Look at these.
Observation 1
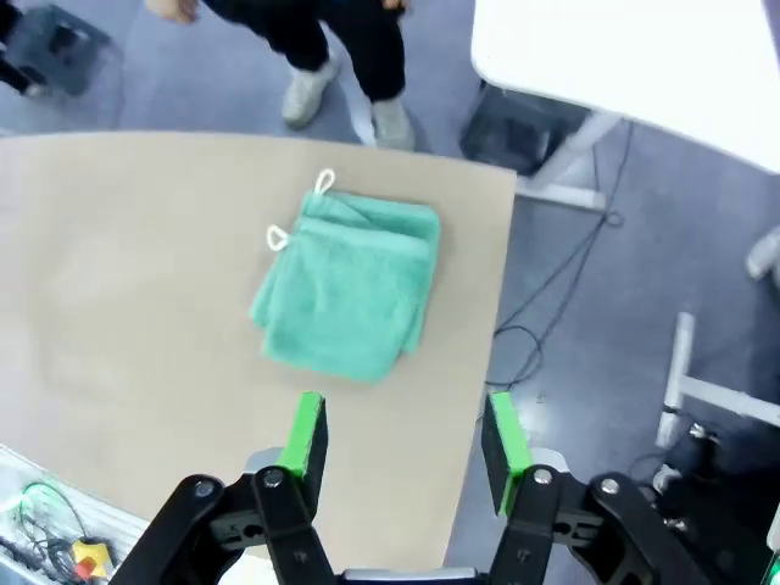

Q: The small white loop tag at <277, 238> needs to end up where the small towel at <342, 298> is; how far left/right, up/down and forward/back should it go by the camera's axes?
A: right: 9.1 cm, down: 7.8 cm and back: 3.7 cm
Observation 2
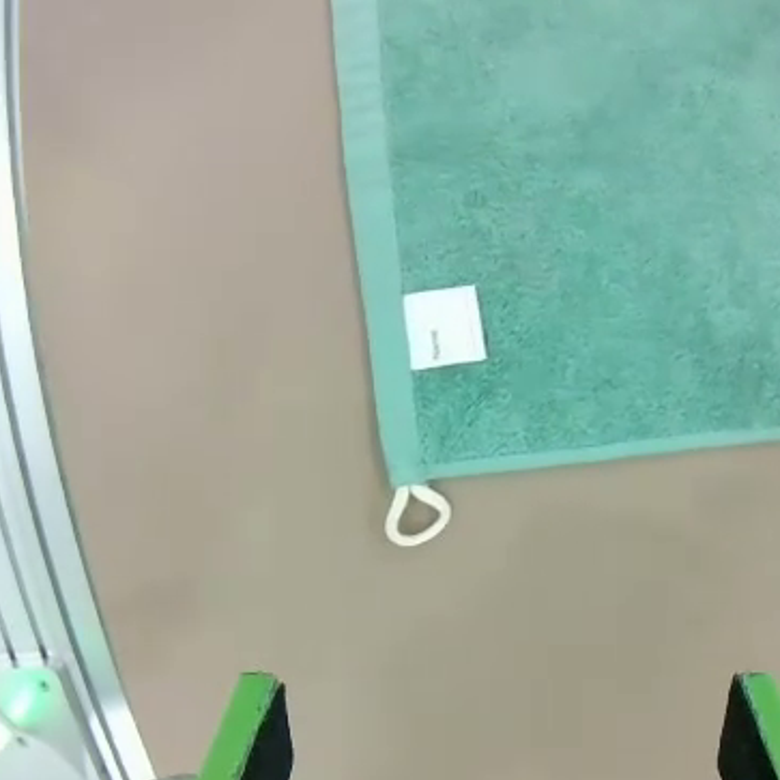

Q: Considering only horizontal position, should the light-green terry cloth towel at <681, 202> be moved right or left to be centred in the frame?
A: left
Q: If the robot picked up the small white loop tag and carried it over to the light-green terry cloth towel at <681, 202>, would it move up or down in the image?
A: up
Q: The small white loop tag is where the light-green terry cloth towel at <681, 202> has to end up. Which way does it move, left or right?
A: left
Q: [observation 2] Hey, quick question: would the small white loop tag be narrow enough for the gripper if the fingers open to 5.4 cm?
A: yep
